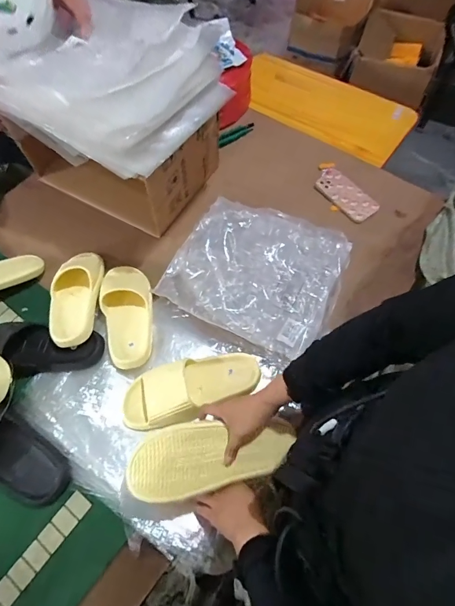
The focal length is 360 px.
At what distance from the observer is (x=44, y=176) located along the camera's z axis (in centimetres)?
91.5

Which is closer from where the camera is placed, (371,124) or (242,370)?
(242,370)

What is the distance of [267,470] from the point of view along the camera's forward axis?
55.2 centimetres

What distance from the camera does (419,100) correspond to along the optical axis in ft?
5.409

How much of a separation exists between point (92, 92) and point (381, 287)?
2.261 ft

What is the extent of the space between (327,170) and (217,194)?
289mm

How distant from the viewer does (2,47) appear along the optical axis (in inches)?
24.71

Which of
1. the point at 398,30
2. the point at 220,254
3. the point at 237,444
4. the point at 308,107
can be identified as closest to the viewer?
the point at 237,444

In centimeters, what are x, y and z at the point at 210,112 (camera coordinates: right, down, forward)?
(-3.2, -35.6, 66.7)

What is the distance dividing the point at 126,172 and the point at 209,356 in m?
0.375

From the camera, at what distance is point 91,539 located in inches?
23.32

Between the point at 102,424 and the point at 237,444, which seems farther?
the point at 102,424

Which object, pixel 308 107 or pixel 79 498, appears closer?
pixel 79 498

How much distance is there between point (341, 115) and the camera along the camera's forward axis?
101.6 cm

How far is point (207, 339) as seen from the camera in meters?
0.738

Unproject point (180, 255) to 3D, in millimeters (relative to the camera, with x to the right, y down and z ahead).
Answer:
(-106, -108, 810)

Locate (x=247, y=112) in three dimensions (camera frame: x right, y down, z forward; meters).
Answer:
(0.057, -0.543, 1.019)

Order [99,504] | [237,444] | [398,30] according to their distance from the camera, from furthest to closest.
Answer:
[398,30], [99,504], [237,444]

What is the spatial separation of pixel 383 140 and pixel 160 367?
0.908 m

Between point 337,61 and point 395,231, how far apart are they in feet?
4.403

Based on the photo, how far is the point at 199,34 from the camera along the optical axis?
0.661 metres

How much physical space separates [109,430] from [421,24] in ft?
7.172

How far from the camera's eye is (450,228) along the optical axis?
78.8 cm
